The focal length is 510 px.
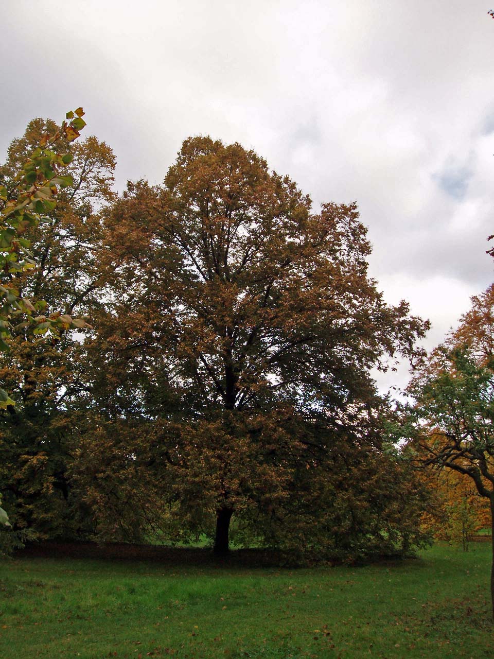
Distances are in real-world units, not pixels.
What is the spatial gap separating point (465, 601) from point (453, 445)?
4.74 m

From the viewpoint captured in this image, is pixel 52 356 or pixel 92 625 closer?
pixel 92 625

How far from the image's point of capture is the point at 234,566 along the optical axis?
18234 mm

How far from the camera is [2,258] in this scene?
3.65 m

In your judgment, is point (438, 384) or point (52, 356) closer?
point (438, 384)

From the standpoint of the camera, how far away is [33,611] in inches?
459

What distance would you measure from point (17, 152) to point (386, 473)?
68.3ft

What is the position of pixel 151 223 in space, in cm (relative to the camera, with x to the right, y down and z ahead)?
(-384, -423, 2038)

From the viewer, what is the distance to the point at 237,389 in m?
20.1

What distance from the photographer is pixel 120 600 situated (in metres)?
12.4

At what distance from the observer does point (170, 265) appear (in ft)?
65.1

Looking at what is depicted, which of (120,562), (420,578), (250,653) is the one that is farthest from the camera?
(120,562)

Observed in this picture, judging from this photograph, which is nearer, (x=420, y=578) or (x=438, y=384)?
(x=438, y=384)

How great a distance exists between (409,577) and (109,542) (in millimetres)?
13167

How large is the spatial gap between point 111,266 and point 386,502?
1349cm

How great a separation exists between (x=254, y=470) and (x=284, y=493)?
1.21 meters

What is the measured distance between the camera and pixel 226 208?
66.5ft

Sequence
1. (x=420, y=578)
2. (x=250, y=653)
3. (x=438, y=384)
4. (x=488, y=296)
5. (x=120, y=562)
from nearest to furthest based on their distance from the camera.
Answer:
(x=250, y=653), (x=438, y=384), (x=420, y=578), (x=120, y=562), (x=488, y=296)

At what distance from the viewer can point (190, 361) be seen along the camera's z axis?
727 inches

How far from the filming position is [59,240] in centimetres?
2322

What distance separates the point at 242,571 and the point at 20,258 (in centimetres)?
1549

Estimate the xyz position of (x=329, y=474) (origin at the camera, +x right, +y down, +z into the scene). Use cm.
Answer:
(291, 515, 1805)

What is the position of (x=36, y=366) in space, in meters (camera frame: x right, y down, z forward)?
(-9.12, 1.62, 22.06)
